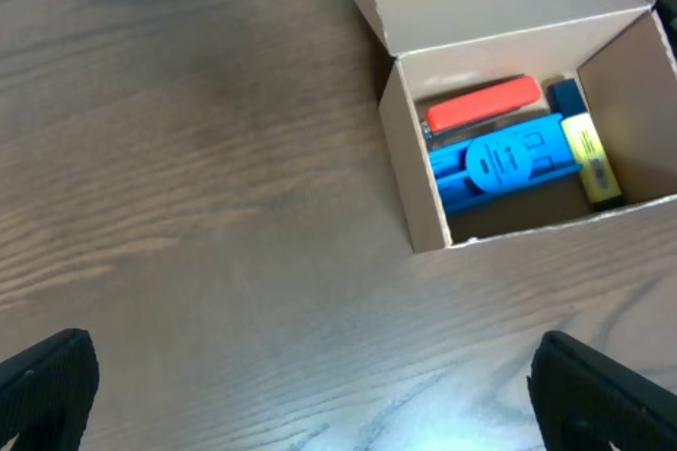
Q1. does the tool need to go right to center on the box near (418, 170)
(A) No
(B) Yes
A1. B

Q2. How far forward of the tool tip is the box near (418, 170), along the tool axis?
(A) 19.9 in
(B) 9.3 in
(C) 42.5 in
(D) 91.0 in
A2. B

